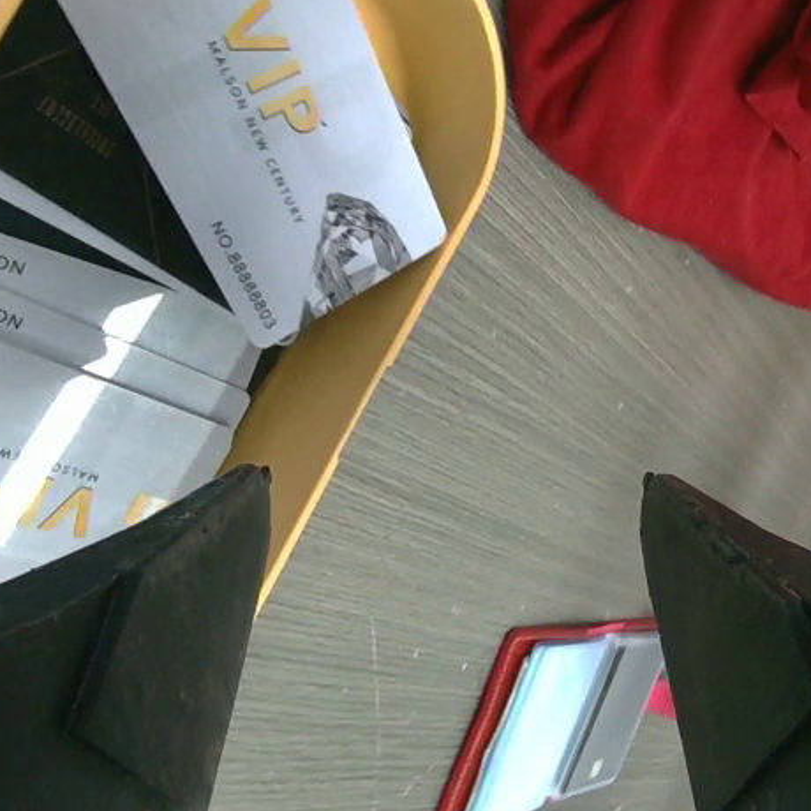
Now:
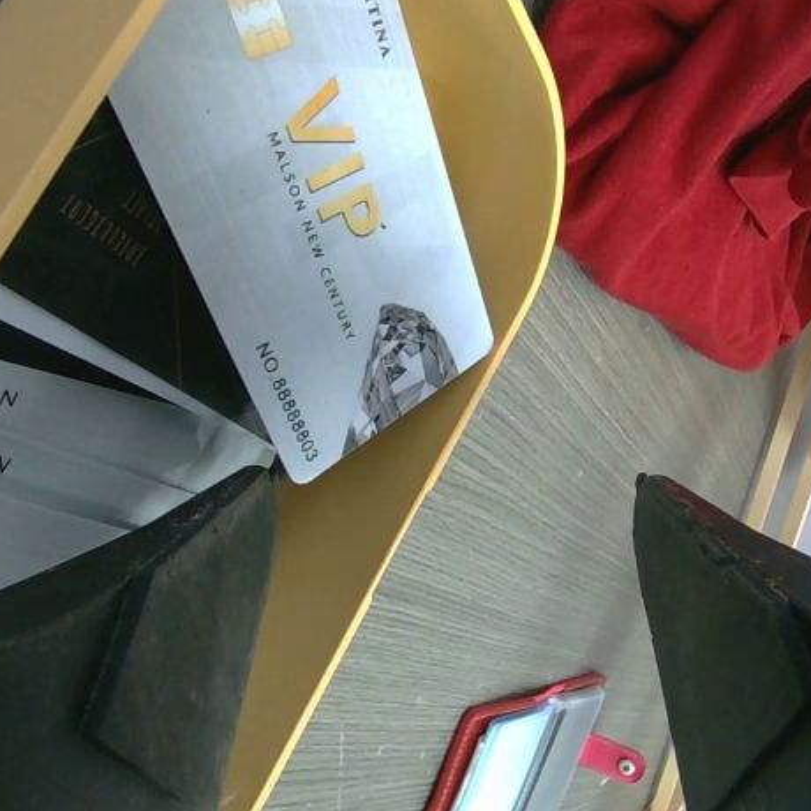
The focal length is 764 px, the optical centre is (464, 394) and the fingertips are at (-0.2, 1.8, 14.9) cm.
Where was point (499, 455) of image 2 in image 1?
[520, 376]
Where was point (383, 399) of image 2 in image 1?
[336, 278]
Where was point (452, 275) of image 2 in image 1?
[396, 169]
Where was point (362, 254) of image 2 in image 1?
[305, 148]
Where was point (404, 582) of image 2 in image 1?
[425, 489]
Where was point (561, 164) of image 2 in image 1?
[499, 67]
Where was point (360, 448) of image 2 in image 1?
[317, 321]
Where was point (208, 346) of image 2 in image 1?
[171, 224]
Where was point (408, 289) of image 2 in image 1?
[354, 180]
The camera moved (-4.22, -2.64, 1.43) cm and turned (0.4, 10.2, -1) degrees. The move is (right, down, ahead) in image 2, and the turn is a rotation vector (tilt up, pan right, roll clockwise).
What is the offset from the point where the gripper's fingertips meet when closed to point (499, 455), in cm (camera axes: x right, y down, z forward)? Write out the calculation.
Same point in image 1: (520, 376)
Lens distortion: small
Without the rotation = (520, 376) rotated by (-0.4, -10.2, 1) degrees = (384, 381)
Parallax in x = 384 - 499 = -115 px
Pixels from centre = 384 - 464 = -80 px
Depth = (focal length * move right - pixels from centre * move ahead) / parallax = (764 * (-4.22) - (-80) * 1.43) / (-115) = (-3224.08 - (-114.4)) / (-115) = -3109.68 / (-115) = 27.0 cm
Right of the camera = (x - centre x) * depth / focal length = (499 - 464) * 27.0 / 764 = 1.2 cm
Down from the camera = (y - centre y) * depth / focal length = (455 - 394) * 27.0 / 764 = 2.2 cm
Offset = (right, down, depth) - fingertips = (1.2, 2.2, 27.0) - (-0.2, 1.8, 14.9) = (1.4, 0.4, 12.1) cm
Is that point where the fingertips would close? no
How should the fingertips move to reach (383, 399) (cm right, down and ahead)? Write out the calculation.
Same point in image 1: (336, 278)
Lens distortion: small
Without the rotation = (336, 278) rotated by (-0.4, -10.2, 1) degrees = (193, 275)
Parallax in x = 193 - 383 = -190 px
Pixels from centre = 193 - 464 = -271 px
Depth = (focal length * move right - pixels from centre * move ahead) / parallax = (764 * (-4.22) - (-271) * 1.43) / (-190) = (-3224.08 - (-387.53)) / (-190) = -2836.55 / (-190) = 14.9 cm
Right of the camera = (x - centre x) * depth / focal length = (383 - 464) * 14.9 / 764 = -1.6 cm
Down from the camera = (y - centre y) * depth / focal length = (399 - 394) * 14.9 / 764 = 0.1 cm
Offset = (right, down, depth) - fingertips = (-1.6, 0.1, 14.9) - (-0.2, 1.8, 14.9) = (-1.4, -1.7, 0.0) cm
Is that point where the fingertips would close? maybe
